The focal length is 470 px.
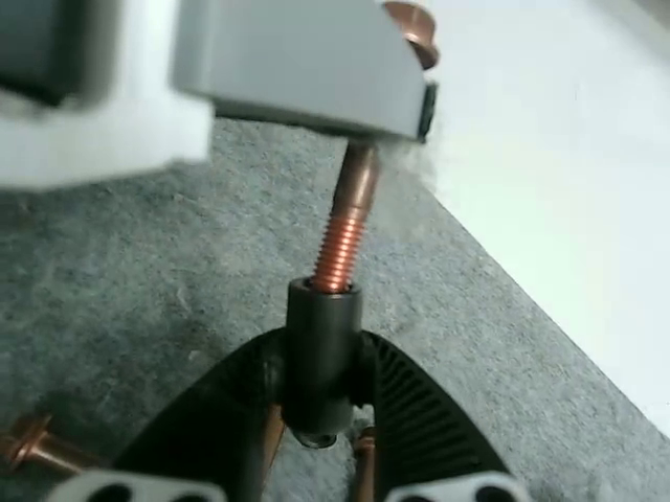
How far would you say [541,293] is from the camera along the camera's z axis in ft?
1.460

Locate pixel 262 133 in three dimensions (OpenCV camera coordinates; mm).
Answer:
(-67, -93, 370)

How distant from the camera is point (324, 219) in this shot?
1.119 ft

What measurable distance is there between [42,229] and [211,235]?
8.2cm

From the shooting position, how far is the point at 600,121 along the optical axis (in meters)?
0.386

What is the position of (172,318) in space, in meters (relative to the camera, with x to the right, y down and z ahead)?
(-0.081, 0.031, 0.218)

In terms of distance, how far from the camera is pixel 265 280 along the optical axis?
26.8 centimetres

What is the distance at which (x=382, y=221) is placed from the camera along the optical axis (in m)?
0.386

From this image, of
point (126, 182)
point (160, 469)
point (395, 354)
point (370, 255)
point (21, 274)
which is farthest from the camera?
point (370, 255)

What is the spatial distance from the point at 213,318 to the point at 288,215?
108mm

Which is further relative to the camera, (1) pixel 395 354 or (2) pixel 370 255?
(2) pixel 370 255

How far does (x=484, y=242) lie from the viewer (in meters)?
0.461

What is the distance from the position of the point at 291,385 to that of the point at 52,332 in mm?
121

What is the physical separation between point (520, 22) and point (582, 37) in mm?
51

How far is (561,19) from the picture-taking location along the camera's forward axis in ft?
1.253

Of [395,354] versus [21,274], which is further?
[21,274]

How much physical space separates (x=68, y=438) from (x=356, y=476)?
0.121m

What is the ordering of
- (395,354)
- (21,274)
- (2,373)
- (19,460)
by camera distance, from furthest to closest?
(21,274), (2,373), (19,460), (395,354)

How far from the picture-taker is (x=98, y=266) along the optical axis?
214 mm

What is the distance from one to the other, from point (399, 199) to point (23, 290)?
0.306 m

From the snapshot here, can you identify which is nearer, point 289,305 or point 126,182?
point 289,305

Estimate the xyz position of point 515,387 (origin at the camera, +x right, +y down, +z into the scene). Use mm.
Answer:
(120, 97, 339)

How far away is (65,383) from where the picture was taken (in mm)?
176
